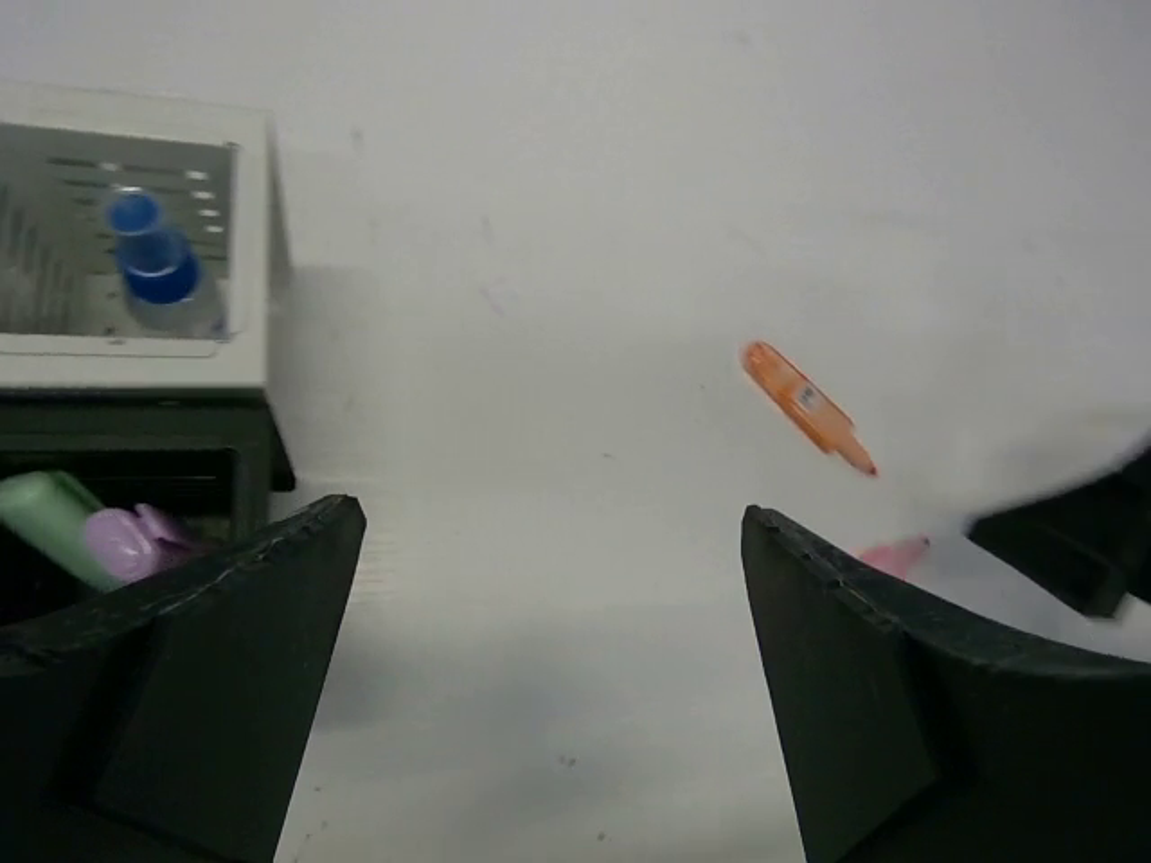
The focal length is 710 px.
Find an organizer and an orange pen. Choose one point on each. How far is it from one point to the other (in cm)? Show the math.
Organizer: pixel (74, 144), depth: about 23.7 cm
Orange pen: pixel (810, 409), depth: about 43.6 cm
Offset in the image plane: about 32.6 cm
Depth offset = 43.6 - 23.7 = 19.9 cm
Distance = sqrt(offset in the image plane^2 + depth offset^2) = sqrt(32.6^2 + 19.9^2) = 38.2 cm
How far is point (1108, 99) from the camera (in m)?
0.640
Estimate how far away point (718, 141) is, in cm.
48.7
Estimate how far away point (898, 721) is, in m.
0.077
